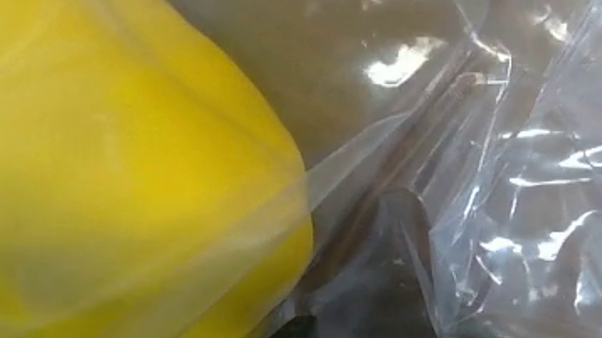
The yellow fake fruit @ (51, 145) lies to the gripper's left.
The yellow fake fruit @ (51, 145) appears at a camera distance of 98 millimeters.
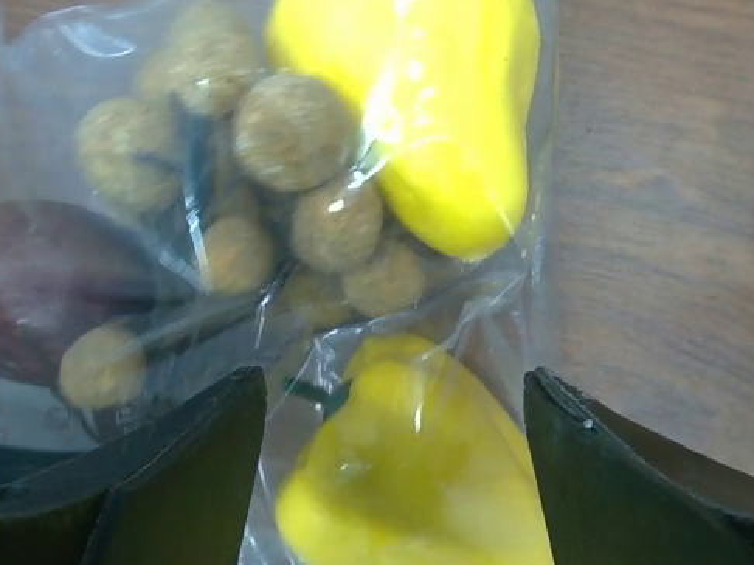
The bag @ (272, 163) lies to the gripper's left.
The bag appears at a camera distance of 162 millimeters.
